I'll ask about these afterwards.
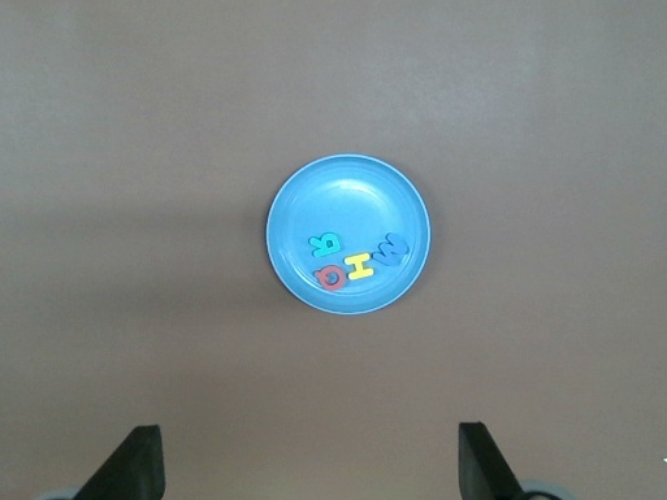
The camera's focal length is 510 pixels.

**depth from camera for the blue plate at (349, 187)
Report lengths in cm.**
61.2 cm

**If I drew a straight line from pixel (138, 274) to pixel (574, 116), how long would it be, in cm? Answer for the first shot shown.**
57.6 cm

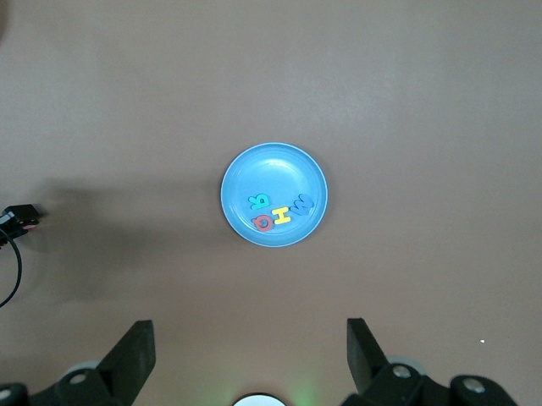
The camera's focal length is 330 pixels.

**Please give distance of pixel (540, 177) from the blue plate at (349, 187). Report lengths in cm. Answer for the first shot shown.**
23.5 cm

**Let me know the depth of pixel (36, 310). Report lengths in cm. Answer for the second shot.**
68.8 cm

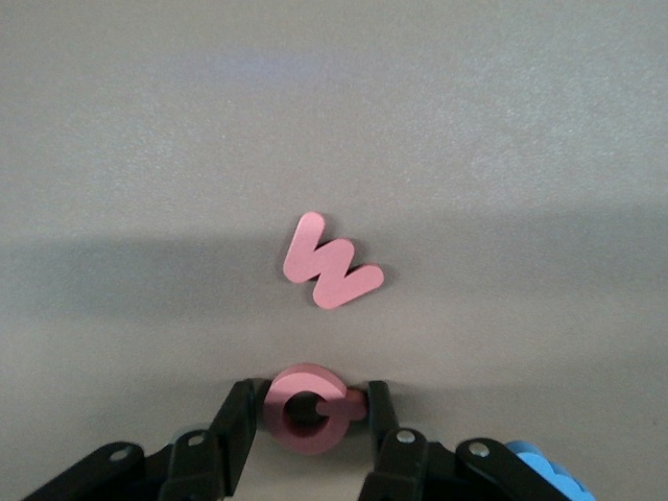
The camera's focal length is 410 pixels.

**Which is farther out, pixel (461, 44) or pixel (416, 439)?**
Pixel (461, 44)

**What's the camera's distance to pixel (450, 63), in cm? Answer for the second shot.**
58.1 cm

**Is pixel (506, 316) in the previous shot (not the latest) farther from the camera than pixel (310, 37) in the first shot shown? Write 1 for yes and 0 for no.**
1

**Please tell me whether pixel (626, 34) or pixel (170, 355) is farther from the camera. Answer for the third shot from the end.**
Pixel (170, 355)

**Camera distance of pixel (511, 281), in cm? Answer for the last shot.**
14.8 cm

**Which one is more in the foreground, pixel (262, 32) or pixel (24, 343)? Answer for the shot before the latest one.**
Pixel (262, 32)

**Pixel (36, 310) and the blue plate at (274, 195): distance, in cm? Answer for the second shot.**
56.3 cm

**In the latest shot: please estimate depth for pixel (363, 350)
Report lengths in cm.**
15.4 cm

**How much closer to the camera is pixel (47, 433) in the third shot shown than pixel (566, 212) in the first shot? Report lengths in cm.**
45.3 cm

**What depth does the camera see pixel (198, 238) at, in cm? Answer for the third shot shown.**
15.1 cm

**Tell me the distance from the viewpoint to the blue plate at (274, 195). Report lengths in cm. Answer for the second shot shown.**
62.6 cm

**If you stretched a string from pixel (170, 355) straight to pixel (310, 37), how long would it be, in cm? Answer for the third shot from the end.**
44.2 cm

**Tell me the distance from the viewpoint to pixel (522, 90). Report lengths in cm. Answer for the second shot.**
58.9 cm

